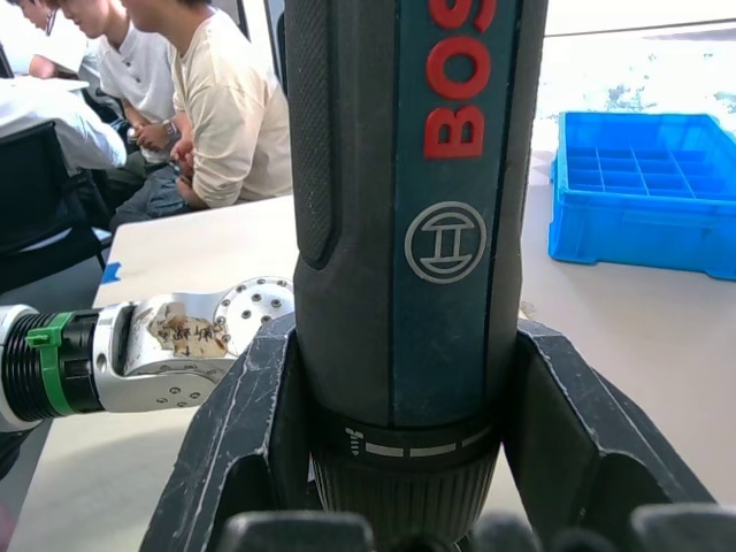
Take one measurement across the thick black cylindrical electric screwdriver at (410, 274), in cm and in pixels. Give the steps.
Actual size ~ 3.4 cm
Edge pixels: (296, 274), (520, 274)
Size in the image = 520 - 296 = 224 px
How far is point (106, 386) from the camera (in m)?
0.235
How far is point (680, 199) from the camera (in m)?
0.388
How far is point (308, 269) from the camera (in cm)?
6.7
